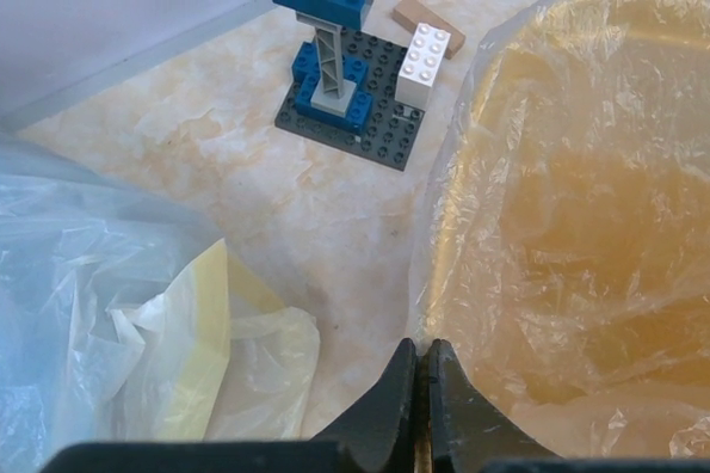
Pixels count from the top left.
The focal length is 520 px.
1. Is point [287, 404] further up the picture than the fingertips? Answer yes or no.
no
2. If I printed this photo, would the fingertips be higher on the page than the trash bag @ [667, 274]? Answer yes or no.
no
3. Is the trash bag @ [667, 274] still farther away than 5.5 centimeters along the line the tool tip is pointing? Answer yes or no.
yes
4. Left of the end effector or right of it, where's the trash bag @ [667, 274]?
right
